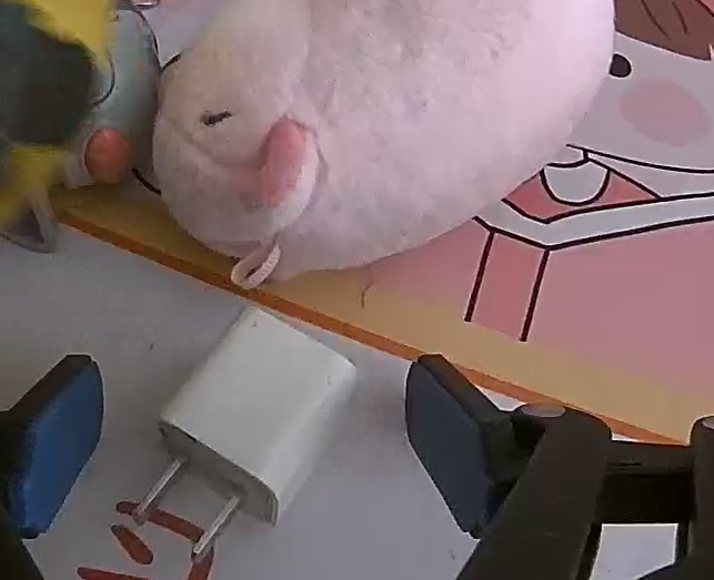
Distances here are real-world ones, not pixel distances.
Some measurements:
Let me check the distance from the spot at (29, 294) to the spot at (636, 33). Just about 200 mm.
Which is nearer to us in this shot, the spot at (422, 499) or the spot at (701, 34)? The spot at (422, 499), by the look of it.
Distance between the spot at (432, 78) and the spot at (441, 332) please 62 mm
Measure the straight-line distance from the spot at (550, 299) to the spot at (701, 34). approx 129 mm
quick q: the spot at (636, 33) under 170 mm from the cam? (Y/N) N.
Estimate how far from the lens the spot at (29, 294) is. Roughly 179 mm from the viewpoint.
Compared with the spot at (432, 78), is the spot at (441, 332) closer to the camera? (Y/N) N.
Let me know the depth of the spot at (550, 299). About 192 mm.
